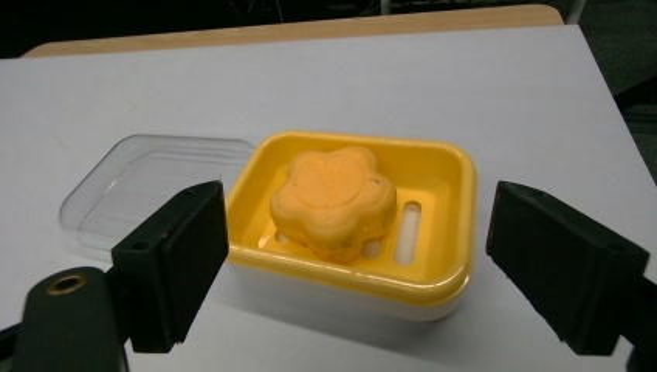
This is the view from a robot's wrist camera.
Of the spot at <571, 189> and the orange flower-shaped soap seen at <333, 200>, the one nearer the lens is the orange flower-shaped soap seen at <333, 200>.
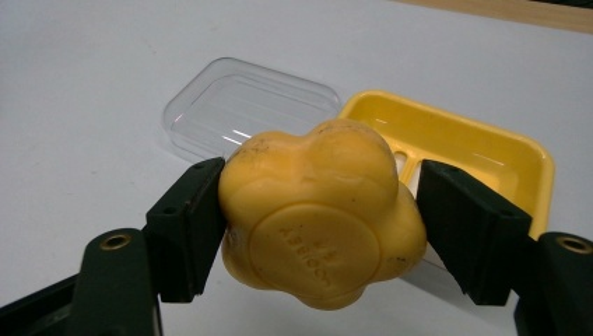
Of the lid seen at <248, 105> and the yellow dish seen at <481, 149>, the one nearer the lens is the yellow dish.
